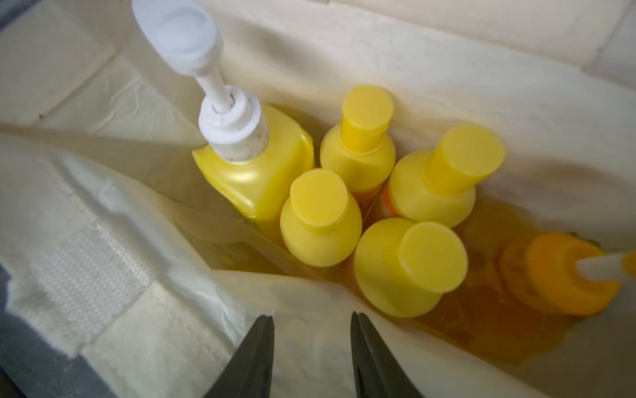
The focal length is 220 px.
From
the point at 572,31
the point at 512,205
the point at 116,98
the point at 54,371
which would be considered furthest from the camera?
the point at 54,371

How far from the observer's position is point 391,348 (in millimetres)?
112

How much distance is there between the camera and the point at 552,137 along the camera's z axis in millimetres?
110

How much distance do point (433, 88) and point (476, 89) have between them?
2.0 centimetres

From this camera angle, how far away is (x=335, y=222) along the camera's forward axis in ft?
0.344

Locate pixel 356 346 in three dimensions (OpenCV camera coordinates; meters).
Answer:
(0.018, 0.054, 0.087)

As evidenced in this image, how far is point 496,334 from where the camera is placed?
131 millimetres

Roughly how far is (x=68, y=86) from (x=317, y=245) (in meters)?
0.139

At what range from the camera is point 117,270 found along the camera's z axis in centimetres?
9.3

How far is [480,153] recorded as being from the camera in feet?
0.352

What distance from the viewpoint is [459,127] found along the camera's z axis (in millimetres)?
113

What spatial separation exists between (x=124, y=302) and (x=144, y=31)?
103 millimetres

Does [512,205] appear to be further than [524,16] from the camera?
Yes

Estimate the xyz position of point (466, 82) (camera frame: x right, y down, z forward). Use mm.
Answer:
(81, -56, 116)

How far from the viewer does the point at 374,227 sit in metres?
0.142

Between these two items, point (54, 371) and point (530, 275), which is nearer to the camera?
point (530, 275)

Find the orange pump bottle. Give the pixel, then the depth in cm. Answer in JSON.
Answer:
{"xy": [557, 275], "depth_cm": 10.1}

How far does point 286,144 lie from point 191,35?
7.2 cm
